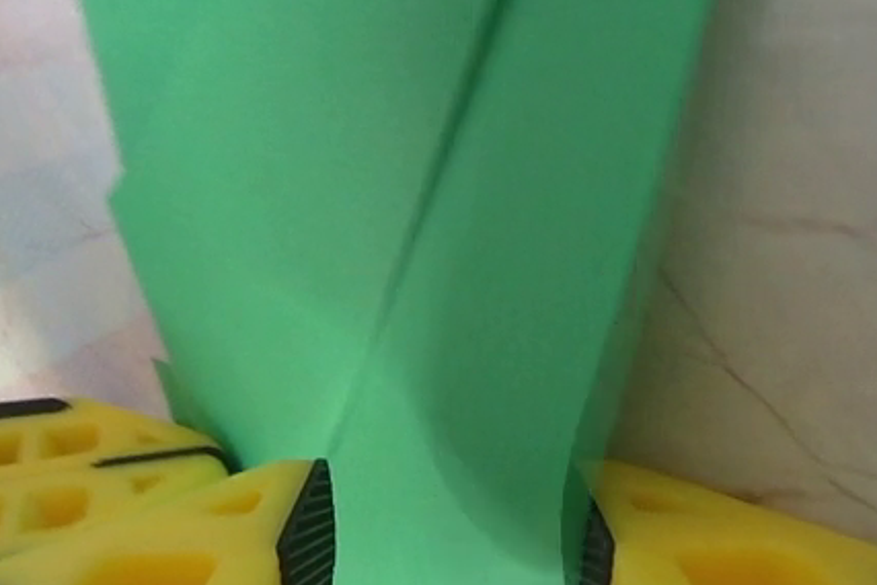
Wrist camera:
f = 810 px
Compared with the jaws, the green paper at <272, 193> is off to the left.
Counting only the direction the gripper points, the green paper at <272, 193> is ahead of the jaw tips by 3cm.
